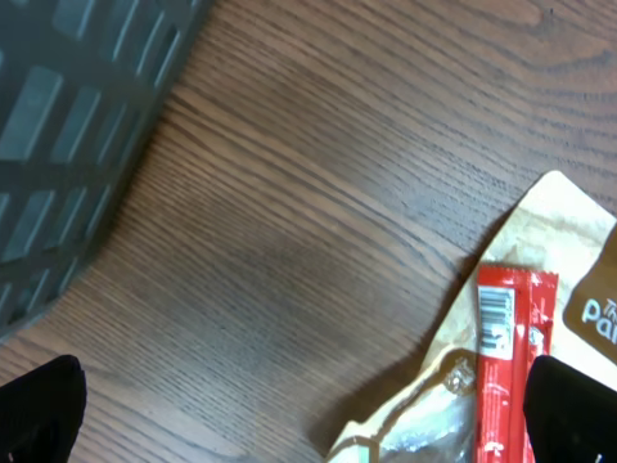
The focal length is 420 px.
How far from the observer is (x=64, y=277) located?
189 millimetres

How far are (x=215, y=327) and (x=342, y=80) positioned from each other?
15.1cm

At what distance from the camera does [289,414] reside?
0.237 metres

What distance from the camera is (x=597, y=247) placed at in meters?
0.210

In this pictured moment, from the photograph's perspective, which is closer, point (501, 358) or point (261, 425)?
point (501, 358)

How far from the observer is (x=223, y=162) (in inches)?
8.89

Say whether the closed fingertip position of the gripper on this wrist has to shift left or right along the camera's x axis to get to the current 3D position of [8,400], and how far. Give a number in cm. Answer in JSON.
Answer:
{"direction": "left", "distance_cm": 4.9}

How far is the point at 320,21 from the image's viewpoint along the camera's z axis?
217 millimetres

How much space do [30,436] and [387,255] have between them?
0.179 metres

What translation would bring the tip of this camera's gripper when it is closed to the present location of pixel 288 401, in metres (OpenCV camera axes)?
(-0.008, 0.063, 0.141)

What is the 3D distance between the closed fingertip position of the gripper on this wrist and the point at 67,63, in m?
0.103

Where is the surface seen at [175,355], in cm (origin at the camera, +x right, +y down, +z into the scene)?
(-7.6, 7.1, 23.7)

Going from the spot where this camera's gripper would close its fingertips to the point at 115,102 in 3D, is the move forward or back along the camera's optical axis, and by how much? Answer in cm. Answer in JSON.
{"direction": "forward", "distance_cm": 5.4}

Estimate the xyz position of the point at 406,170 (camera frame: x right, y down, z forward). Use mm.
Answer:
(52, -32, 221)

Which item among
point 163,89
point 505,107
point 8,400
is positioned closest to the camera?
point 8,400

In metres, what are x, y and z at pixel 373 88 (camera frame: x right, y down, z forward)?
(0.034, -0.075, 0.218)

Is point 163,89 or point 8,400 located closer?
point 8,400

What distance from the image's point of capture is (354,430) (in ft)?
0.701

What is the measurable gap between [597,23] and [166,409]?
30.9 cm

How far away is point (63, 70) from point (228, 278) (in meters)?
0.141

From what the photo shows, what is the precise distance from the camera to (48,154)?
0.124 metres

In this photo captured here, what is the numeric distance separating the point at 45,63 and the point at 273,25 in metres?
0.140

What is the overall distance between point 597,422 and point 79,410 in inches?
4.03

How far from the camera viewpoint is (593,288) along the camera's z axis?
0.667 ft

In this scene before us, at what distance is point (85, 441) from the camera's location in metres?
0.245

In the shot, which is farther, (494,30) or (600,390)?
(494,30)

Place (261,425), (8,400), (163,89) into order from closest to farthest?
1. (8,400)
2. (163,89)
3. (261,425)
